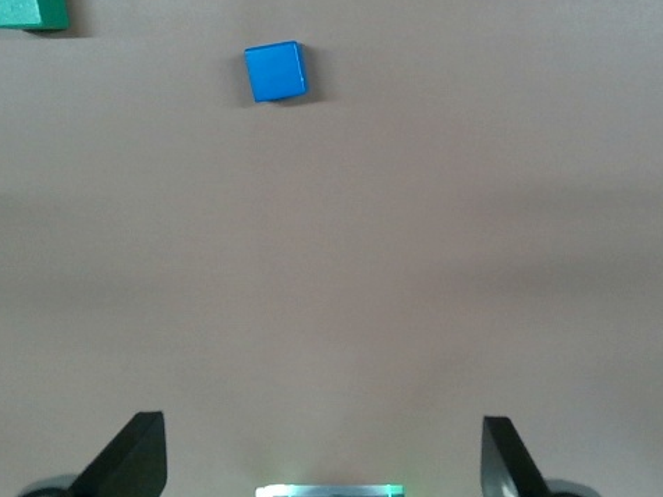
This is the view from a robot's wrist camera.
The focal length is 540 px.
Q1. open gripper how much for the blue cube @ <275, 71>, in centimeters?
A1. Around 5.4 centimeters across.

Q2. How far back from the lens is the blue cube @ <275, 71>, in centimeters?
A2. Roughly 50.9 centimeters from the viewpoint.

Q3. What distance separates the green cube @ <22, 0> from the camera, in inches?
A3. Somewhere near 18.9 inches.

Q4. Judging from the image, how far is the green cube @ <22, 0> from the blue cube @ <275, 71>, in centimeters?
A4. Close to 23.2 centimeters.

